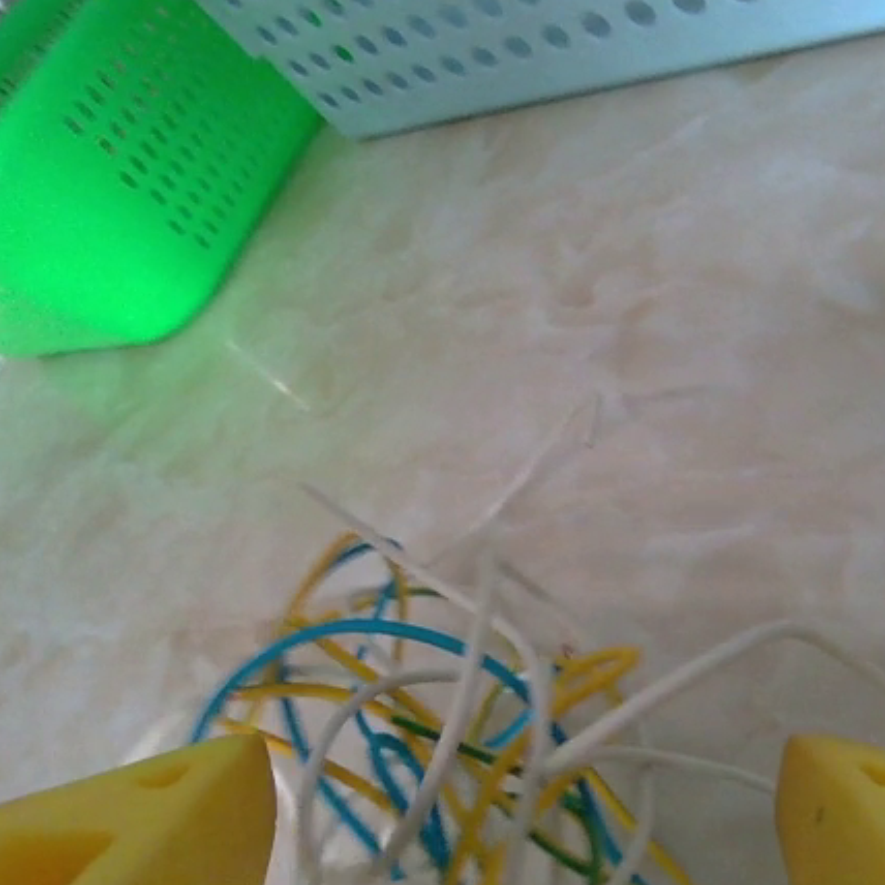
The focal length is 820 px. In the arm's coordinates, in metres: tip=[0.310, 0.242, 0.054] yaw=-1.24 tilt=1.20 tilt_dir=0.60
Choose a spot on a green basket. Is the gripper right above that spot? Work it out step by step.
Green basket: at (79, 187)
Spot straight below the gripper: (689, 853)
Error right in the image ~ -0.160 m
Error up in the image ~ 0.217 m
Image right, in the arm's axes = (cos(yaw), sin(yaw)) = (cos(-1.24), sin(-1.24)) = (0.325, -0.946)
Image up, in the arm's axes = (-sin(yaw), cos(yaw)) = (0.946, 0.325)
Move = error right * image right + error up * image up = -0.160 * (0.325, -0.946) + 0.217 * (0.946, 0.325) = (0.153, 0.222) m
Target = tip + move = (0.310, 0.242) + (0.153, 0.222) = (0.463, 0.464) m
Length of the move = sqrt(0.153**2 + 0.222**2) = 0.270 m
Lined up (within 0.02 m)? 0.270 >= 0.02, so no
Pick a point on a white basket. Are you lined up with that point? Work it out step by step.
White basket: at (395, 46)
Spot straight below the gripper: (689, 853)
Error right in the image ~ -0.051 m
Error up in the image ~ 0.244 m
Image right, in the arm's axes = (cos(yaw), sin(yaw)) = (cos(-1.24), sin(-1.24)) = (0.325, -0.946)
Image up, in the arm's axes = (-sin(yaw), cos(yaw)) = (0.946, 0.325)
Move = error right * image right + error up * image up = -0.051 * (0.325, -0.946) + 0.244 * (0.946, 0.325) = (0.214, 0.128) m
Target = tip + move = (0.310, 0.242) + (0.214, 0.128) = (0.524, 0.370) m
Length of the move = sqrt(0.214**2 + 0.128**2) = 0.249 m
Lined up (within 0.02 m)? 0.249 >= 0.02, so no
